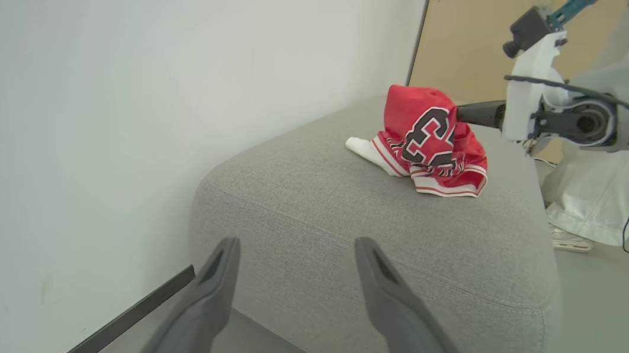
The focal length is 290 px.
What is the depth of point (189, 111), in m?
0.523
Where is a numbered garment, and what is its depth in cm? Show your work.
Pixel: (427, 139)
Edges: (383, 114), (487, 177)
Size in the image = sqrt((487 - 383)^2 + (177 - 114)^2) = 122 px
Real size ≈ 16.3 cm
Depth = focal length * real size / size in the image = 290 * 16.3 / 122 = 38.7 cm
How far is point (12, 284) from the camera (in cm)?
37.8
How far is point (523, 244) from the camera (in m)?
0.338
